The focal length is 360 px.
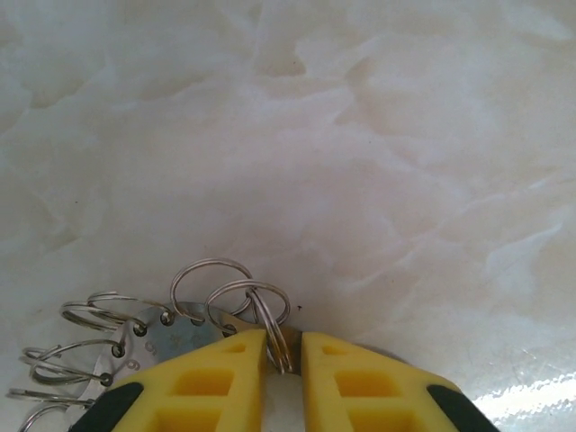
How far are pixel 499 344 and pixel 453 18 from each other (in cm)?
8.9

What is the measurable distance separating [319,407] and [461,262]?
5.8cm

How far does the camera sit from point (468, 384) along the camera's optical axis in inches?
3.75

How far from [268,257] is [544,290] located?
0.074m

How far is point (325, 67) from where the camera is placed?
10.0cm

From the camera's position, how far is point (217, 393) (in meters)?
0.073

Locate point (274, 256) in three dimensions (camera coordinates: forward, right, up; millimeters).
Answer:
(102, -2, -11)

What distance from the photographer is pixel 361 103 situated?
99 millimetres

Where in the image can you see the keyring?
(211, 286)

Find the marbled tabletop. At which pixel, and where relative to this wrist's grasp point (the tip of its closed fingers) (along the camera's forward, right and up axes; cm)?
(360, 136), offset (0.5, 2.1, 5.7)

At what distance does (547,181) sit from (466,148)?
2.2 cm

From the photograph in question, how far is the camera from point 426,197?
0.097 m

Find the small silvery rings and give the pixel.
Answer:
[90,316]

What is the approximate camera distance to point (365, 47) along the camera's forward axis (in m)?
0.099

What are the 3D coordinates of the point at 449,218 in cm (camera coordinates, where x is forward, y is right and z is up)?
(9.6, 4.6, 0.0)

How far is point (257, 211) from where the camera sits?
103 mm

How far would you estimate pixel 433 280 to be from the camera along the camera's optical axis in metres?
0.096
